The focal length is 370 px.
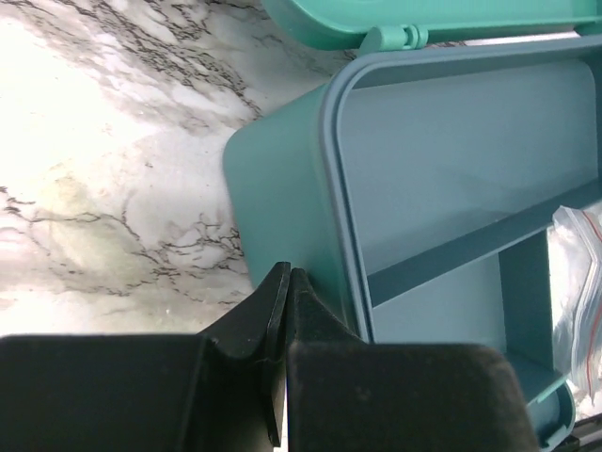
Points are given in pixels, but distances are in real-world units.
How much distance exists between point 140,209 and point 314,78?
13.8 cm

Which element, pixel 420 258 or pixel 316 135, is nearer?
pixel 316 135

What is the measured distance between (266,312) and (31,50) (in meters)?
0.177

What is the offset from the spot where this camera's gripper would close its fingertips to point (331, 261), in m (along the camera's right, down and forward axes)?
(0.015, -0.009, -0.031)

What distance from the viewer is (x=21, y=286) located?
178 mm

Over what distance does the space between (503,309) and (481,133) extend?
4.71 inches

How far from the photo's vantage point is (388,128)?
0.503 ft

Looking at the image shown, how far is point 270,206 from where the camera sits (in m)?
0.160

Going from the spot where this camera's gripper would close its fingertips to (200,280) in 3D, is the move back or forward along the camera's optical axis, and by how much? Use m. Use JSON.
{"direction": "forward", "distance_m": 0.071}

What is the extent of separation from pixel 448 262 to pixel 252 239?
100 millimetres

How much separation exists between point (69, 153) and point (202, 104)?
74 mm

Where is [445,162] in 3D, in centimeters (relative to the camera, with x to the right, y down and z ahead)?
(6.5, -3.1, 16.8)

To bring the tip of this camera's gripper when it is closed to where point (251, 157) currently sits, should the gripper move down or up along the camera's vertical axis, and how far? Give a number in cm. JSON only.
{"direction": "up", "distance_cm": 5.2}

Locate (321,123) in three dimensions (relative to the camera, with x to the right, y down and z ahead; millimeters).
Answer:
(5, -30, 104)

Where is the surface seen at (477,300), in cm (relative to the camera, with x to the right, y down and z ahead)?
(10.5, 4.2, 22.1)

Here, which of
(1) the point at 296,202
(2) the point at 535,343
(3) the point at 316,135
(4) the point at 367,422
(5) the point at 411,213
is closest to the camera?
(4) the point at 367,422

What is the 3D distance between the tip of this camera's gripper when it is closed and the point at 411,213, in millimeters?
62

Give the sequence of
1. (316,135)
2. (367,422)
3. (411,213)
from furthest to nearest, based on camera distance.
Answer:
1. (411,213)
2. (316,135)
3. (367,422)

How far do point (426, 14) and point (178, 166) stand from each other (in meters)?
0.145

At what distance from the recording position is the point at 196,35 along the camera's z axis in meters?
0.206

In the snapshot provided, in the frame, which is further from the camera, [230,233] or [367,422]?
[230,233]

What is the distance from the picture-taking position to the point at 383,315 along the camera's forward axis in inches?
7.37

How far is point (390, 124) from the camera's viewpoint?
0.503ft

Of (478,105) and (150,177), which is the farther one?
(150,177)

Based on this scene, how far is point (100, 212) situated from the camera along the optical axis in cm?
19.2

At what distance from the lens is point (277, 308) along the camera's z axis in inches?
3.85

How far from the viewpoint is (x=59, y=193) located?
0.598 ft
